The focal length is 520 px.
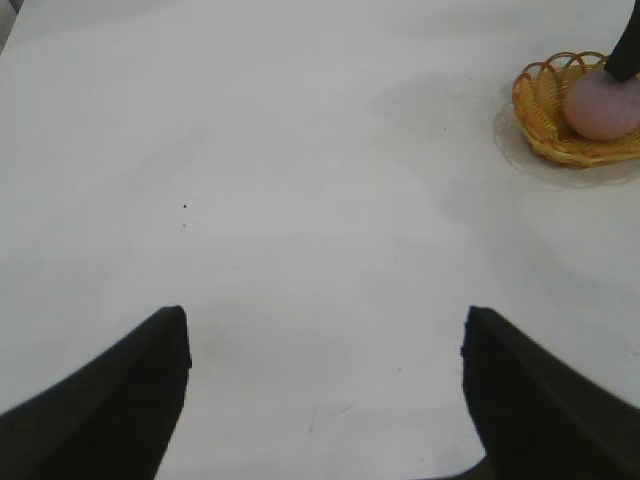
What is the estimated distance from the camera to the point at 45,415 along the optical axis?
7.7cm

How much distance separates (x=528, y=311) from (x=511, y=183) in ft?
0.398

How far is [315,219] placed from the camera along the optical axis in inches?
16.62

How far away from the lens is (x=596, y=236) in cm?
41.3

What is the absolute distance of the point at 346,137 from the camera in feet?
1.559

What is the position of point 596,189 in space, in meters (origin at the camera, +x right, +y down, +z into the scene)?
(0.229, -0.031, 0.441)

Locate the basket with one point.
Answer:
(545, 111)

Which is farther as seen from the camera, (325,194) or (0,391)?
(325,194)

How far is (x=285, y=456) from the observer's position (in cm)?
32.1

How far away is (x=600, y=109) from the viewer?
16.68 inches

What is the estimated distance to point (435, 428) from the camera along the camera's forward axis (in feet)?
1.086

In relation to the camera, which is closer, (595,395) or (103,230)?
(595,395)

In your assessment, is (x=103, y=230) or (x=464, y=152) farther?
(x=464, y=152)

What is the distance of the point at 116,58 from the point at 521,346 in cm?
54.0

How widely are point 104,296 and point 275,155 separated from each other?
0.183 metres

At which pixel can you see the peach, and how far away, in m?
[600,105], 0.423 m

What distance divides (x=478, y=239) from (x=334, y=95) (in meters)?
0.203

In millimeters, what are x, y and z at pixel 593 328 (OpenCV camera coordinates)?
(188, 72, 367)

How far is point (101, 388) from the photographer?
8.5 cm
